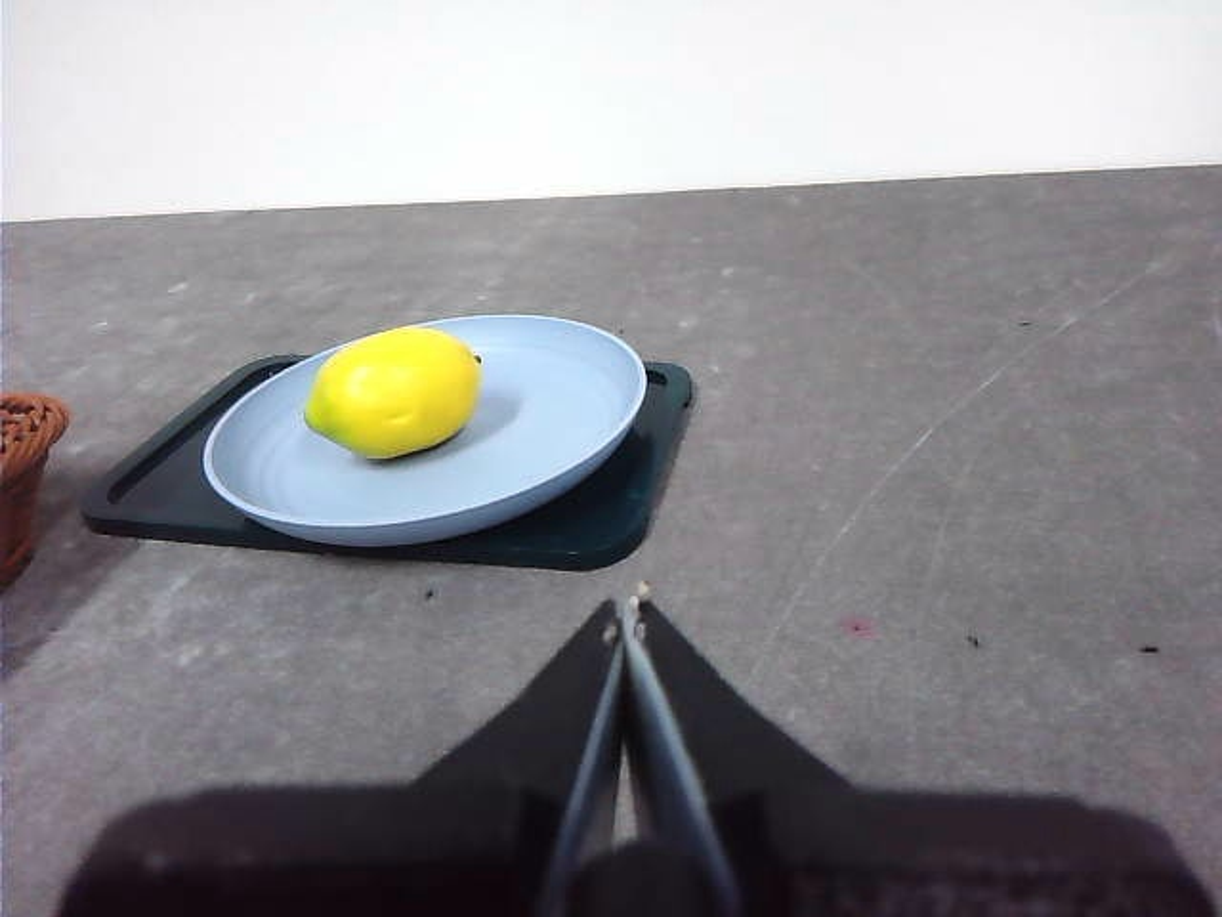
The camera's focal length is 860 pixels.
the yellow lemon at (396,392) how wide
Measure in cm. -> 5.2 cm.
